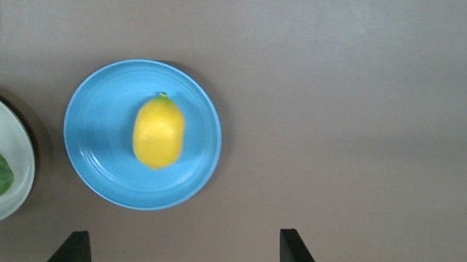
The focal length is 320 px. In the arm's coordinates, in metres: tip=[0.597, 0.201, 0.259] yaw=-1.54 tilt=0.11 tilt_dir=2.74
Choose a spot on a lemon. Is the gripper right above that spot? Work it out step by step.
Lemon: pixel (159, 123)
Spot straight below the gripper: (205, 120)
Error right in the image ≈ -0.050 m
Error up in the image ≈ 0.009 m
Image right, in the arm's axes = (cos(yaw), sin(yaw)) = (cos(-1.54), sin(-1.54)) = (0.031, -1.000)
Image up, in the arm's axes = (-sin(yaw), cos(yaw)) = (1.000, 0.031)
Move = error right · image right + error up · image up = -0.050 · (0.031, -1.000) + 0.009 · (1.000, 0.031) = (0.007, 0.050) m
Target = tip + move = (0.597, 0.201) + (0.007, 0.050) = (0.604, 0.251) m
Length of the move = √(0.007² + 0.050²) = 0.050 m
Lined up (within 0.02 m)? 0.050 ≥ 0.02, so no
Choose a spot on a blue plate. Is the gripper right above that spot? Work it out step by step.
Blue plate: pixel (103, 106)
Spot straight below the gripper: (205, 120)
Error right in the image ≈ -0.132 m
Error up in the image ≈ 0.018 m
Image right, in the arm's axes = (cos(yaw), sin(yaw)) = (cos(-1.54), sin(-1.54)) = (0.031, -1.000)
Image up, in the arm's axes = (-sin(yaw), cos(yaw)) = (1.000, 0.031)
Move = error right · image right + error up · image up = -0.132 · (0.031, -1.000) + 0.018 · (1.000, 0.031) = (0.014, 0.133) m
Target = tip + move = (0.597, 0.201) + (0.014, 0.133) = (0.611, 0.334) m
Length of the move = √(0.014² + 0.133²) = 0.134 m
Lined up (within 0.02 m)? 0.134 ≥ 0.02, so no
